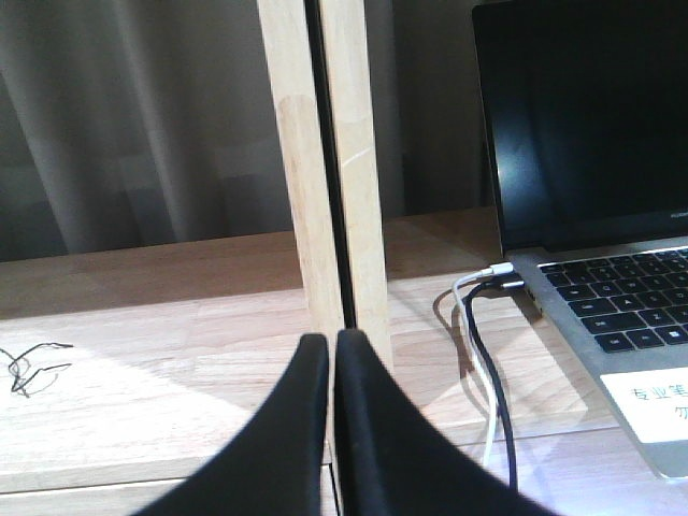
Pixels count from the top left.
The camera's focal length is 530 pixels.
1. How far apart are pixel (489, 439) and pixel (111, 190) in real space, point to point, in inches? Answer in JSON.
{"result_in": 20}
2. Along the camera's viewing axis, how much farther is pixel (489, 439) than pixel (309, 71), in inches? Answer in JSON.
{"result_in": 4}
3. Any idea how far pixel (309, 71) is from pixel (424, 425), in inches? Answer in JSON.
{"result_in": 7}
